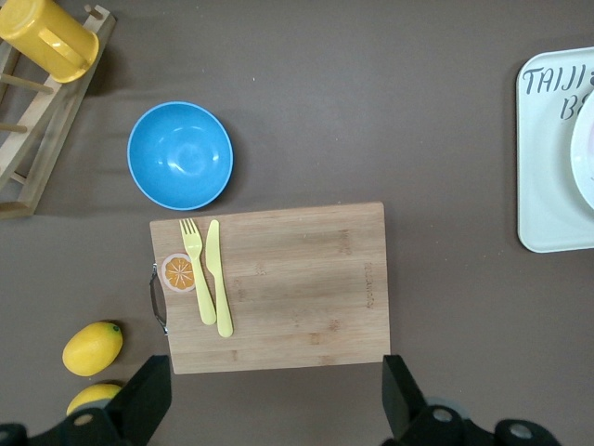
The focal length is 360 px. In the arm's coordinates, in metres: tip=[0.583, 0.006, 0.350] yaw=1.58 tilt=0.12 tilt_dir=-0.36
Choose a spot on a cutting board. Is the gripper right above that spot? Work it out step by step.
Cutting board: pixel (303, 269)
Going straight down, the gripper lands at: (303, 223)
Error right in the picture ≈ 0.000 m
Error up in the picture ≈ -0.067 m
Picture right, in the arm's axes = (cos(yaw), sin(yaw)) = (cos(1.58), sin(1.58)) = (-0.009, 1.000)
Picture up, in the arm's axes = (-sin(yaw), cos(yaw)) = (-1.000, -0.009)
Move = error right × picture right + error up × picture up = 0.000 × (-0.009, 1.000) + (-0.067) × (-1.000, -0.009) = (0.067, 0.001) m
Goal = tip + move = (0.583, 0.006) + (0.067, 0.001) = (0.650, 0.007) m
Distance to move = √(0.067² + 0.001²) = 0.067 m
Lined up (within 0.02 m)? 0.067 ≥ 0.02, so no
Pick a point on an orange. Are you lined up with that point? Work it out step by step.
Orange: pixel (176, 271)
Going straight down, the gripper lands at: (303, 223)
Error right in the picture ≈ -0.182 m
Error up in the picture ≈ -0.067 m
Picture right, in the arm's axes = (cos(yaw), sin(yaw)) = (cos(1.58), sin(1.58)) = (-0.009, 1.000)
Picture up, in the arm's axes = (-sin(yaw), cos(yaw)) = (-1.000, -0.009)
Move = error right × picture right + error up × picture up = -0.182 × (-0.009, 1.000) + (-0.067) × (-1.000, -0.009) = (0.069, -0.181) m
Goal = tip + move = (0.583, 0.006) + (0.069, -0.181) = (0.652, -0.175) m
Distance to move = √(0.069² + (-0.181)²) = 0.194 m
Lined up (within 0.02 m)? 0.194 ≥ 0.02, so no
